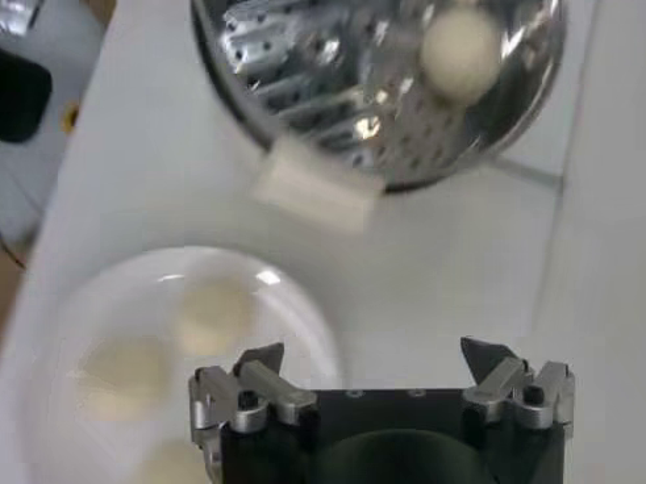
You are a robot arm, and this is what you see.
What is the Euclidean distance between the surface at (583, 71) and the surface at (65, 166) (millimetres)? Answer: 678
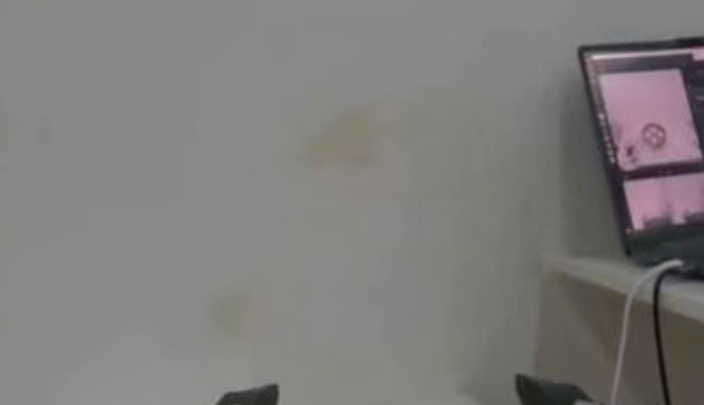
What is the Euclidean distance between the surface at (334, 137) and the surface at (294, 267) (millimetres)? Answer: 157
